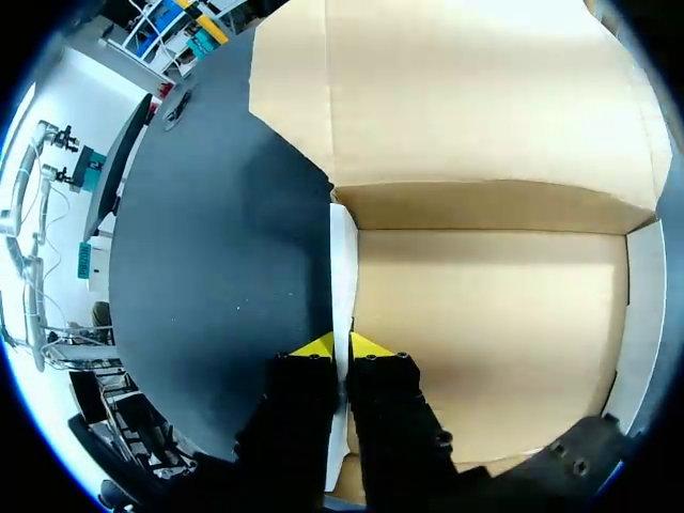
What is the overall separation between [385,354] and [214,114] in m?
0.281

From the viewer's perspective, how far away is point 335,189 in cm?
8.1

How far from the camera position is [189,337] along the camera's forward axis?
5.89 inches

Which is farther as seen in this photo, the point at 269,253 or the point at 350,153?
the point at 269,253

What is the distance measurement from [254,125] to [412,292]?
0.175 metres

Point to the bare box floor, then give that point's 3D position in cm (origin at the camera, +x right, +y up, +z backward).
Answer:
[492,322], at (6.8, -3.3, -8.3)

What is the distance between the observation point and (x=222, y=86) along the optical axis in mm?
208

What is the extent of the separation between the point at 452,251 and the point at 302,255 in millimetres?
78

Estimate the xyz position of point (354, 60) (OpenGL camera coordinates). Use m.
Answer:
(0.004, 0.069, -0.060)

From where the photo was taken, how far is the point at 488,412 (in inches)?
2.90

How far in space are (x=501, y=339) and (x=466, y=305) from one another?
0.026 metres

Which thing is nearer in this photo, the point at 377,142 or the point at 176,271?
the point at 377,142

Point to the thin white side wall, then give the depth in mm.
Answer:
[342, 268], 89 mm

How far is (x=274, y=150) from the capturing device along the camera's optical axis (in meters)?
0.145

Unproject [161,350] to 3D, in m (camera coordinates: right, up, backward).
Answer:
(-0.196, -0.107, -0.167)

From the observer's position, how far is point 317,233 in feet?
0.402

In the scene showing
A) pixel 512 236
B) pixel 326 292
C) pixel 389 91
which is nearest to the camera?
pixel 389 91

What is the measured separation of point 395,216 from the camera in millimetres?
94

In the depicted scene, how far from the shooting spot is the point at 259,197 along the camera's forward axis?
142mm
